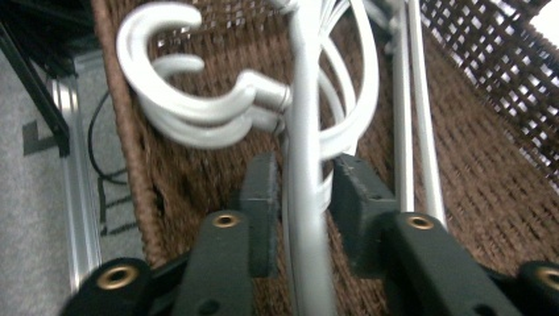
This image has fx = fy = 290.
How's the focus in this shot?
Soft, somewhat blurry up close
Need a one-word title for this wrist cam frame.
Hangers
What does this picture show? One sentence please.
A dark gripper's jaws over a brown woven basket holding white hangers with curved hooks.
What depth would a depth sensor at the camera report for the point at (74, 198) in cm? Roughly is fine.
92 centimeters
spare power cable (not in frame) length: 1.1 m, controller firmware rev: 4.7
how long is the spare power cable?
1.1 m
